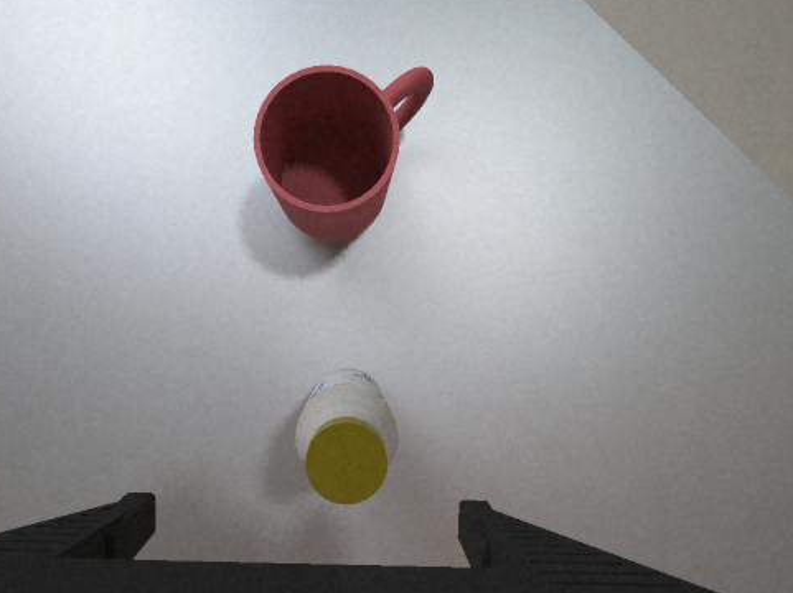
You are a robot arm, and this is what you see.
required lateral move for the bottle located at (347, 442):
right
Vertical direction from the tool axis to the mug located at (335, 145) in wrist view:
up
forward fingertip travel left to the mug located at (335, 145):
19.6 cm
